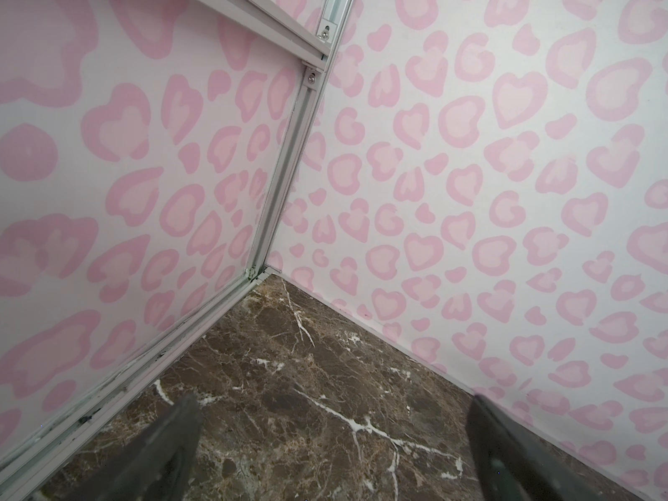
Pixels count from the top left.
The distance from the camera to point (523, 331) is 53 cm.
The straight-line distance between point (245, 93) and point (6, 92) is 24 cm.
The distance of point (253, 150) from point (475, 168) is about 36 cm.
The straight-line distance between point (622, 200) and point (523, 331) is 25 cm.
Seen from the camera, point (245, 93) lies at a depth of 36 cm.
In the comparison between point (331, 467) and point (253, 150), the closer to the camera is point (331, 467).
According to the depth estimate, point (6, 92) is 17 cm from the camera.
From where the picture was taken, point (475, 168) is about 47 cm away.
